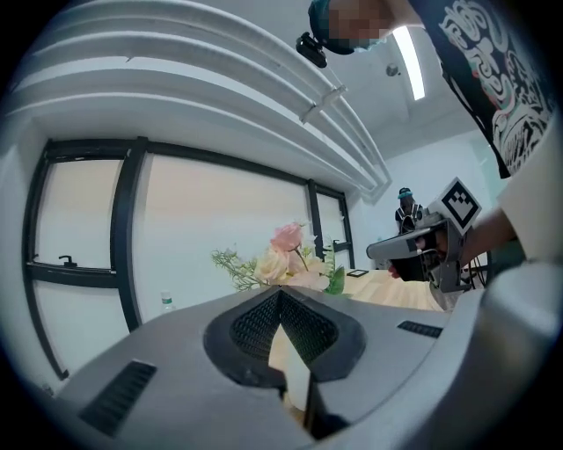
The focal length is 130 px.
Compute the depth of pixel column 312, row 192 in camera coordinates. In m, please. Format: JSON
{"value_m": 1.61}
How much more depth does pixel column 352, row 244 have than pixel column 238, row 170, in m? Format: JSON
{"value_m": 1.00}
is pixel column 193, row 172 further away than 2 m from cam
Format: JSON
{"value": false}
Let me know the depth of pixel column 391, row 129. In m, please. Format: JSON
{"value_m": 2.22}
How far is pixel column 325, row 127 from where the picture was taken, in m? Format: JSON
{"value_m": 1.02}
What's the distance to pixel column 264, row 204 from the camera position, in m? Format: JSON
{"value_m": 1.24}
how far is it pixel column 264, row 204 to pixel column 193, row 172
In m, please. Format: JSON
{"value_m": 0.66}
